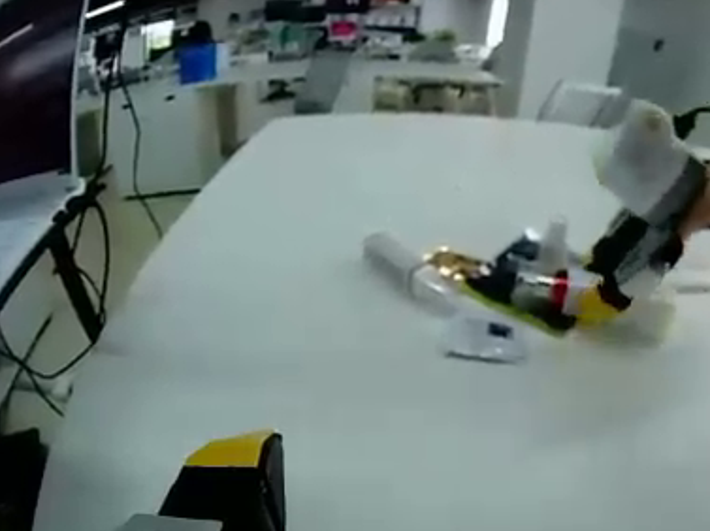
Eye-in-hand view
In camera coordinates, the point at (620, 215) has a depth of 304 millimeters.
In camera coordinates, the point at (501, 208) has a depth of 542 millimeters.
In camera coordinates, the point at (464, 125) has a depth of 1004 millimeters.
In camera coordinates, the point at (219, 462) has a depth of 93 millimeters.
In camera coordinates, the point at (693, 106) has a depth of 1853 millimeters.
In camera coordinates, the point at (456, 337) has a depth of 326 millimeters.
